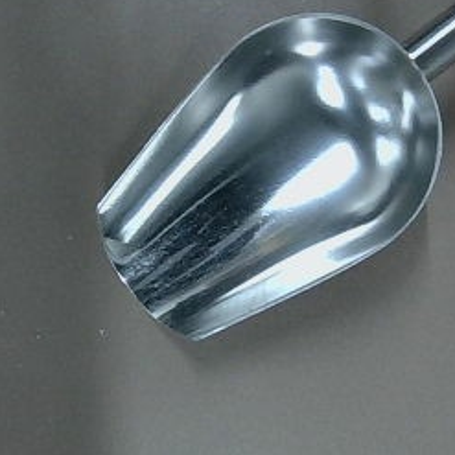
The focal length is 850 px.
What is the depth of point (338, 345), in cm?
36.7
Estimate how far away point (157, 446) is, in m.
0.37
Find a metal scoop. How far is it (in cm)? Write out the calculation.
Location: (275, 196)
Edge pixels: (296, 17), (440, 161)
Size in pixels = √((440 - 296)² + (161 - 17)²) = 204 px
True size ≈ 7.9 cm
Depth = focal length · true size / size in pixels = 850 · 7.9 / 204 = 32.9 cm
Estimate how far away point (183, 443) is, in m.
0.37
